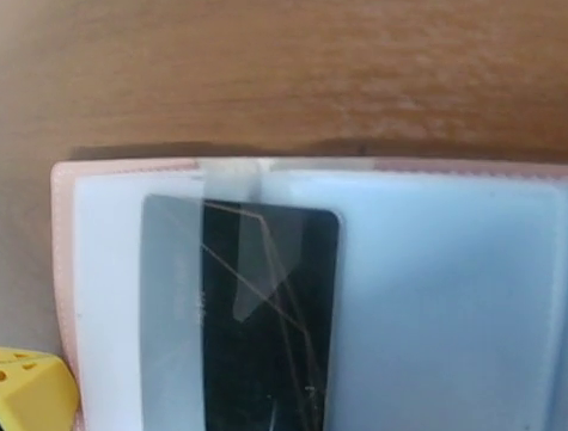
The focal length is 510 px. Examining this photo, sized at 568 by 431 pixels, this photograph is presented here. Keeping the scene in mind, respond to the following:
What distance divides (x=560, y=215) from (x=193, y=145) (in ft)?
0.284

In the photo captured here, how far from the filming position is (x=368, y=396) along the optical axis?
9.9 cm

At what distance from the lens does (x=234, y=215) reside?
0.115 metres

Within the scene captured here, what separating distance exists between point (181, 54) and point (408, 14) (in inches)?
2.39

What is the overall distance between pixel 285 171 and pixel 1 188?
12.8 centimetres

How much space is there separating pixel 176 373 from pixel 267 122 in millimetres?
67

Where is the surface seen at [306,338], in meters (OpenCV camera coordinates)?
(0.005, 0.026, 0.106)

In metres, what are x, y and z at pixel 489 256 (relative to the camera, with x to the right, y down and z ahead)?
(0.038, 0.008, 0.088)

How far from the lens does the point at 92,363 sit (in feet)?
0.473

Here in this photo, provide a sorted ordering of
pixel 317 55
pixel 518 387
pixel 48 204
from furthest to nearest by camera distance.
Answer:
pixel 48 204 → pixel 317 55 → pixel 518 387

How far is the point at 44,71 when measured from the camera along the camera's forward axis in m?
0.159

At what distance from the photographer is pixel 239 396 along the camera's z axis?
0.114 meters

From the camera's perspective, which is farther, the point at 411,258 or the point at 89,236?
the point at 89,236

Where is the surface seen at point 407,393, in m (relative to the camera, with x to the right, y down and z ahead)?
(0.024, 0.036, 0.095)

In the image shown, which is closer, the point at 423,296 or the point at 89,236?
the point at 423,296

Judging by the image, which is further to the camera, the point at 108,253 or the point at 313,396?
the point at 108,253

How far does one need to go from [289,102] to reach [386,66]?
0.077 feet

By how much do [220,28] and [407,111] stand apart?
0.176 feet

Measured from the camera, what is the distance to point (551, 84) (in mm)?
85

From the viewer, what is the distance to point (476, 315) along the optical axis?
8.9 cm

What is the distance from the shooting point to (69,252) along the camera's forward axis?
0.149m

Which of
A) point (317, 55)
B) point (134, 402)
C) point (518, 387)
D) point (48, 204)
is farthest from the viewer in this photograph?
point (48, 204)

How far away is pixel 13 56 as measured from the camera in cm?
17.1
